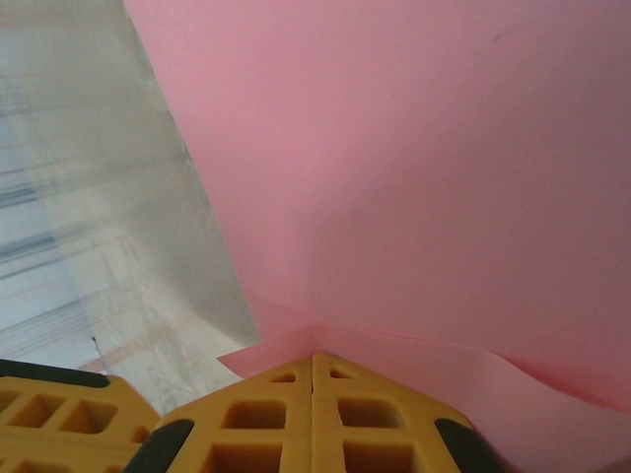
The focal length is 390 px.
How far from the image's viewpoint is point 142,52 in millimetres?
110

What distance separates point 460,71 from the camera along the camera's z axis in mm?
45

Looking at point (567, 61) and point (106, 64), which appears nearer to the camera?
point (567, 61)

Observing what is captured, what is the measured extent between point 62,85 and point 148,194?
97 mm

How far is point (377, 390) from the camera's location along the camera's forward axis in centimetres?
7.4

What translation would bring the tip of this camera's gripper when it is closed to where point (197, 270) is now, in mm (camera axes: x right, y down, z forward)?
(-42, -21, 44)

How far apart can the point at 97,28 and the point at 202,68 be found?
0.072m

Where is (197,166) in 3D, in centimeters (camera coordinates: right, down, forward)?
(-3.2, -1.9, 10.6)

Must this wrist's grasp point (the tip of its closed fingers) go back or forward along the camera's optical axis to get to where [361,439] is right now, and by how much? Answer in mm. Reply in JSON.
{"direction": "back", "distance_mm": 35}

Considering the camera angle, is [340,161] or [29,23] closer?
[340,161]

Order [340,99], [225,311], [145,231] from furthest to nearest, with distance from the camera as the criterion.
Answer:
[145,231], [225,311], [340,99]

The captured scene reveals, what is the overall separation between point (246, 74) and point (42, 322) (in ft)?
2.120

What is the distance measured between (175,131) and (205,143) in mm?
20

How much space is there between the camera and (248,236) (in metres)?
0.098

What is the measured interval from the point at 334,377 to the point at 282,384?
0.036 ft

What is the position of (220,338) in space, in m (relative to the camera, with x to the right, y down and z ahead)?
(-0.035, 0.039, 0.145)

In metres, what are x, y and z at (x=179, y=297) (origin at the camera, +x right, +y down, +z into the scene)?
(-0.057, 0.027, 0.165)

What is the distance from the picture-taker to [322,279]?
8.0 cm

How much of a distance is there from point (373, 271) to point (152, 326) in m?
0.200

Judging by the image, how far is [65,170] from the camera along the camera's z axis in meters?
0.273

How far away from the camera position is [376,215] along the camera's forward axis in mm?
63

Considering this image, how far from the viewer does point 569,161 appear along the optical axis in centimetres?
4.1

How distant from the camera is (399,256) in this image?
0.204 feet

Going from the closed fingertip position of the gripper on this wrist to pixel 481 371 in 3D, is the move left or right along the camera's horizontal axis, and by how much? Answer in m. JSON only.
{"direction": "right", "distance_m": 0.024}

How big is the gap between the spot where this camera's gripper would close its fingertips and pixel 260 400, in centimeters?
2.4

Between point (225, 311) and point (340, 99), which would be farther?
point (225, 311)

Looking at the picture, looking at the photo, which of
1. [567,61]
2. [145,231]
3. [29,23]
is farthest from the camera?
[29,23]
